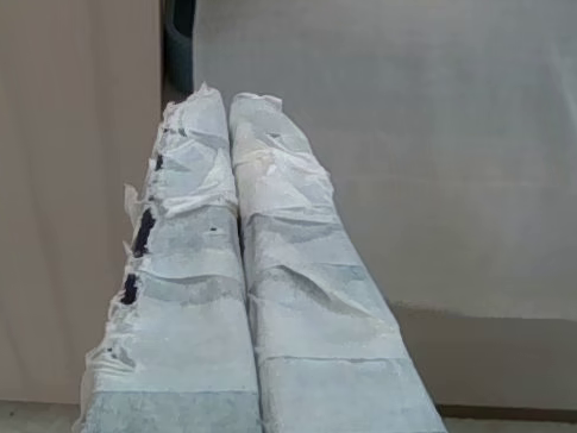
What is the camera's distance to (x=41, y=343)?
1.876ft

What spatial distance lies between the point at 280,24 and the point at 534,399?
1.582 ft

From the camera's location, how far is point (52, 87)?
351 millimetres

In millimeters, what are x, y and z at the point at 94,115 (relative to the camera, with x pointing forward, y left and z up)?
(369, 95, 49)

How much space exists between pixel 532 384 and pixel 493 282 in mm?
231

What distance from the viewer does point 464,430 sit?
0.78 m

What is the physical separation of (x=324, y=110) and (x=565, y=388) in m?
0.42

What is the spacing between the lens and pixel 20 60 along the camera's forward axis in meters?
0.34

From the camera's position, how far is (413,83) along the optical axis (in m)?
0.41

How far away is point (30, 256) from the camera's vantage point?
470mm

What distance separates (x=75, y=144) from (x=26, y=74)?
0.177 ft

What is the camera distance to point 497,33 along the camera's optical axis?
403 millimetres

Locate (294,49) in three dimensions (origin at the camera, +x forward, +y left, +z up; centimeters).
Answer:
(39.0, -0.2, 8.4)

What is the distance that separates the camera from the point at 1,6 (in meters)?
0.31

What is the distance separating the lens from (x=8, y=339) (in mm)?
565

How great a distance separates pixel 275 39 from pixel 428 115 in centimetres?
9.0

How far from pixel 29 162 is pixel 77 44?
9.1cm

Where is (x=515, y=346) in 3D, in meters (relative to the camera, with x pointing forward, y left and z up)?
(0.644, -0.171, -0.099)
